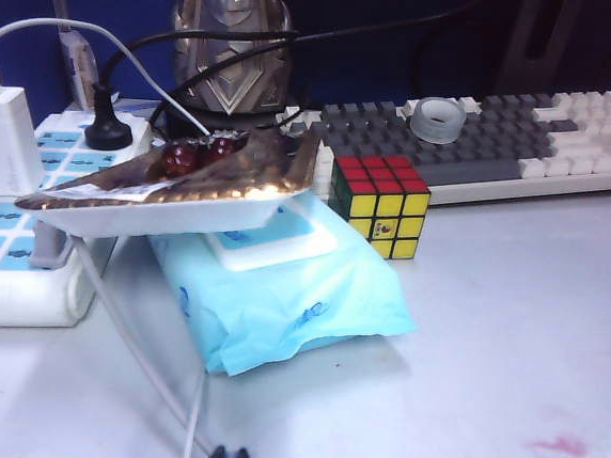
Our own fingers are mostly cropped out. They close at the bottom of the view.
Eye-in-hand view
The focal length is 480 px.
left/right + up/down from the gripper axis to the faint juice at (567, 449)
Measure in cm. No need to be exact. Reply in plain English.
Aligning the claw with the faint juice at (567, 449) in gripper coordinates takes 15 centimeters to the right and 12 centimeters down.

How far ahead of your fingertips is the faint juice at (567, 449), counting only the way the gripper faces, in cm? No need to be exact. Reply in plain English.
The along-axis distance from the fingertips to the faint juice at (567, 449) works out to 10 centimeters.

